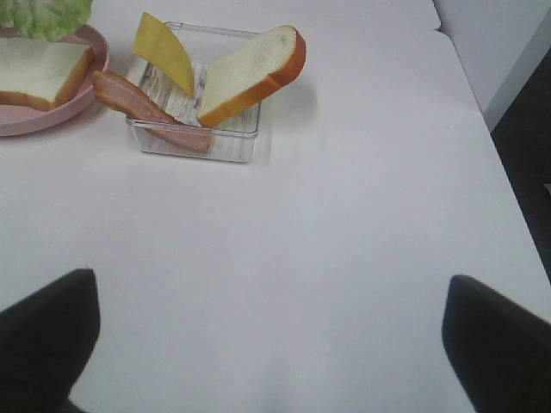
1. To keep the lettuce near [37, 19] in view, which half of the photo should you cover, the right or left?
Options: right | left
right
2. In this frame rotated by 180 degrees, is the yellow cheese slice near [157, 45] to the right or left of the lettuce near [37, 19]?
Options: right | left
left
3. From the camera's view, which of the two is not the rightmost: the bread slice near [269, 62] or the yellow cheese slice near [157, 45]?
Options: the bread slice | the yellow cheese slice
the yellow cheese slice
